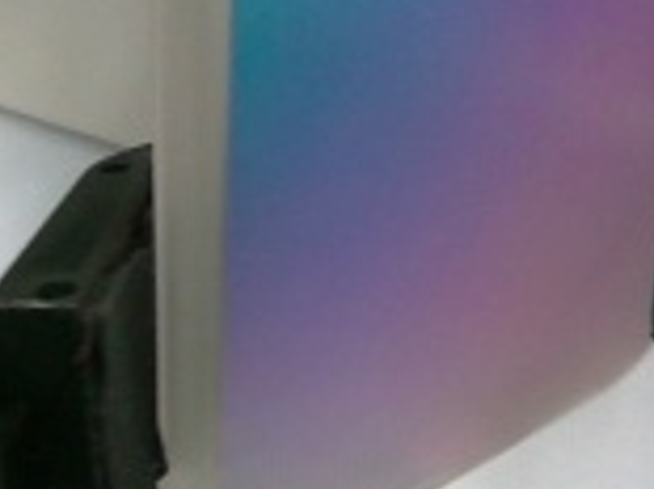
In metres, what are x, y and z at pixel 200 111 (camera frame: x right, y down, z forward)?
(-0.011, -0.012, 0.080)

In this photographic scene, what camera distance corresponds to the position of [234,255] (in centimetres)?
8.8

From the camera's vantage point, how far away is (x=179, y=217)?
0.09m

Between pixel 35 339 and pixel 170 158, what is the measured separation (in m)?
0.02

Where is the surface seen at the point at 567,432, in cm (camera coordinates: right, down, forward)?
(6.5, 5.1, 25.1)

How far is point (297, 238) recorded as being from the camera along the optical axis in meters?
0.09

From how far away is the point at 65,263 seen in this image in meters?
0.08

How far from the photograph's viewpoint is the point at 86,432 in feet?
0.25

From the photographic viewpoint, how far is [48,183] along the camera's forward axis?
0.28m

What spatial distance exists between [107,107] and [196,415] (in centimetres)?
19.2

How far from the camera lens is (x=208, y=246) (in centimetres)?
8.7

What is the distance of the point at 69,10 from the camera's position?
24.6 cm

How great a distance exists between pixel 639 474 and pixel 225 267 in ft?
0.63

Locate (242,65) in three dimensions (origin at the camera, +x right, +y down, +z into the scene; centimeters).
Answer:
(-0.7, -1.6, 7.8)

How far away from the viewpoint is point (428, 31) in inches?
4.00
